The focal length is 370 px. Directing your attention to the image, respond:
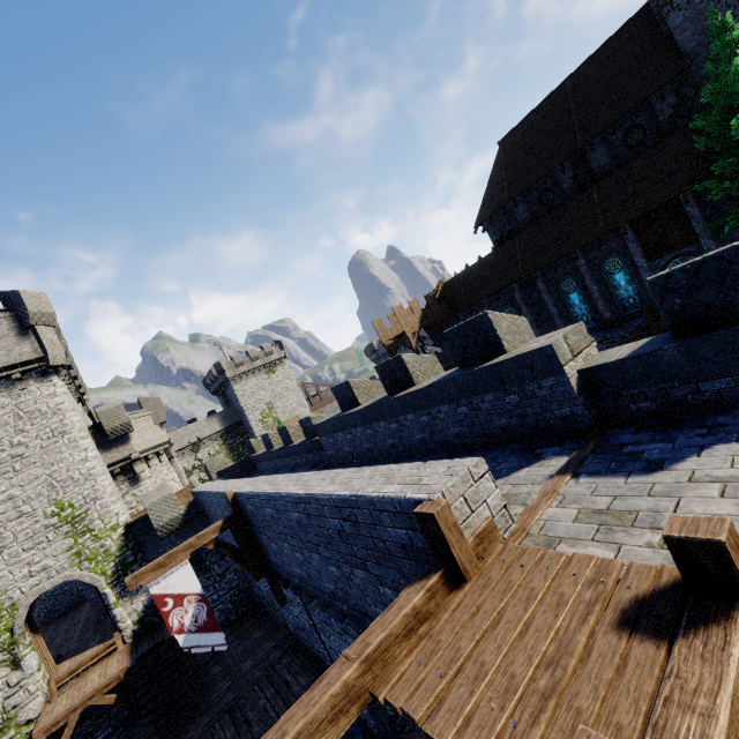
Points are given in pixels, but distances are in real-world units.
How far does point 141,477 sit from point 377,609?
22634 mm

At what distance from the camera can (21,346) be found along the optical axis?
59.1 feet

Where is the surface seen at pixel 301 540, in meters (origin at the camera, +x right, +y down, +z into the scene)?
(-1.51, 3.84, 8.27)

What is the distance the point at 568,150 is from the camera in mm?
25562

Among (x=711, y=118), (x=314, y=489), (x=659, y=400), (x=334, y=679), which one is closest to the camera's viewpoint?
(x=334, y=679)

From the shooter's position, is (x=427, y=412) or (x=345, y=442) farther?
(x=345, y=442)

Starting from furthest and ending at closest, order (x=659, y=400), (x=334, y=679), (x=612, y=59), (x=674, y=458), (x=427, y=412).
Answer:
(x=612, y=59) → (x=427, y=412) → (x=659, y=400) → (x=674, y=458) → (x=334, y=679)

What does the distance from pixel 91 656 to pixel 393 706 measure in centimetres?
2146

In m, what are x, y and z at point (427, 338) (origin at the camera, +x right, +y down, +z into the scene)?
(5.01, -2.63, 31.77)

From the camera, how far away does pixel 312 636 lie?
42.9 feet

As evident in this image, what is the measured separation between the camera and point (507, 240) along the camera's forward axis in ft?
98.4

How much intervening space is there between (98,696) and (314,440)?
43.0 ft

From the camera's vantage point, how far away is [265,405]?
56688 mm

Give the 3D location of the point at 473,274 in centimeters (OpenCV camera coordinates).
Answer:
(916, -835, 3241)

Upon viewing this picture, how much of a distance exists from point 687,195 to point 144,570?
29.2 m

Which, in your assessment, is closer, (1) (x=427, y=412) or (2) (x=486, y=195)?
(1) (x=427, y=412)

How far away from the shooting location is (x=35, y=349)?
18.2 meters

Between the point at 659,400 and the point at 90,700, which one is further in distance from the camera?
the point at 90,700

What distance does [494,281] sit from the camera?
98.9ft

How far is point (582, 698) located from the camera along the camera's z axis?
2324mm

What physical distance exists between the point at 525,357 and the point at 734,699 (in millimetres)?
5122

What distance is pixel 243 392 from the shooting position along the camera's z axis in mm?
55469

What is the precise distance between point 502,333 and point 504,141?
31.2 meters
